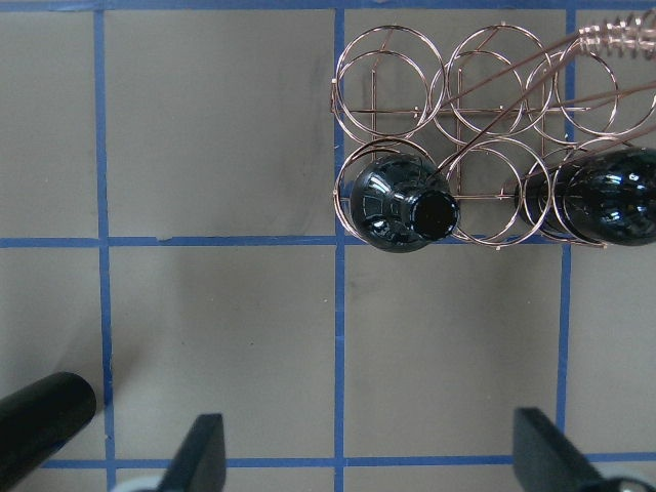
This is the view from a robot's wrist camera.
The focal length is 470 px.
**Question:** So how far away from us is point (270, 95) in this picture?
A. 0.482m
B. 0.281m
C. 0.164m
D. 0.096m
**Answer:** A

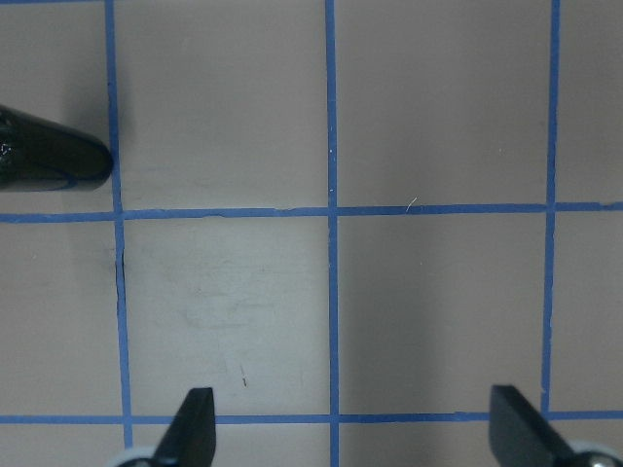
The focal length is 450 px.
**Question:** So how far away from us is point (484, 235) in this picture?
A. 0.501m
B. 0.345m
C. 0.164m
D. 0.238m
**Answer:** A

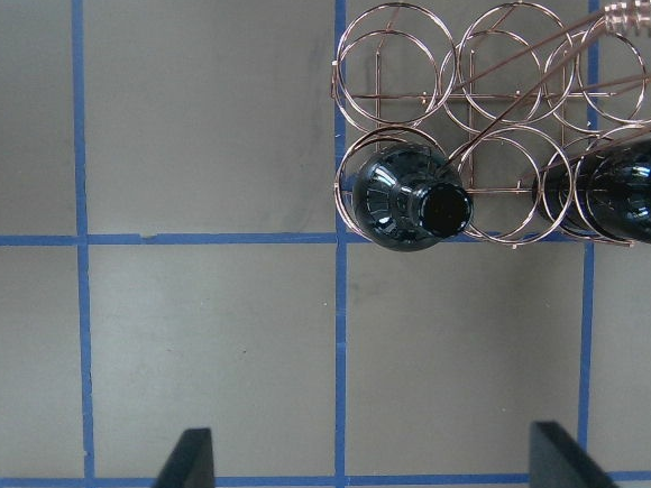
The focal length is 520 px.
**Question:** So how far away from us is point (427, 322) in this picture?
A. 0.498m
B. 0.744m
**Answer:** A

